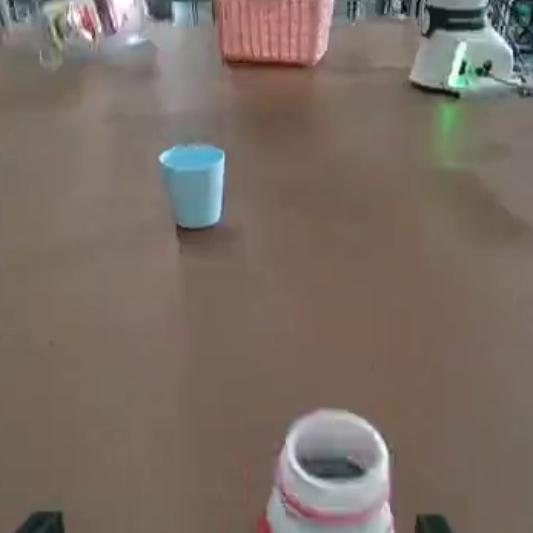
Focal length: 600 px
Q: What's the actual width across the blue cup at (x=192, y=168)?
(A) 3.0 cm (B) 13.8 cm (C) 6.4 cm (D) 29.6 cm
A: C
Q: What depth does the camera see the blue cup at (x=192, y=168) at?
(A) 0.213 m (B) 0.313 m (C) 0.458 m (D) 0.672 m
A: D
